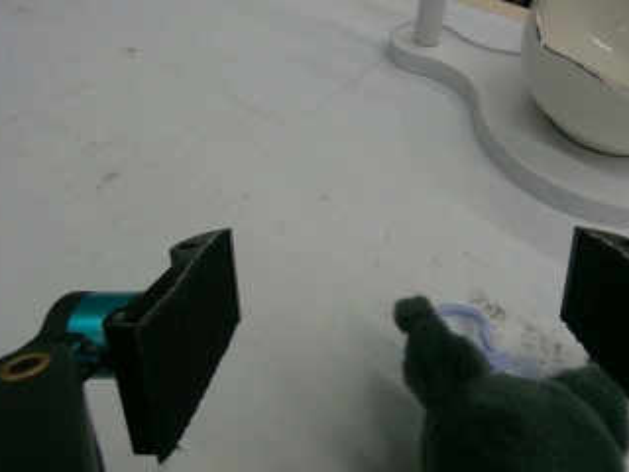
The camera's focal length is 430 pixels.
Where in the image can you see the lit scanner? Not in frame
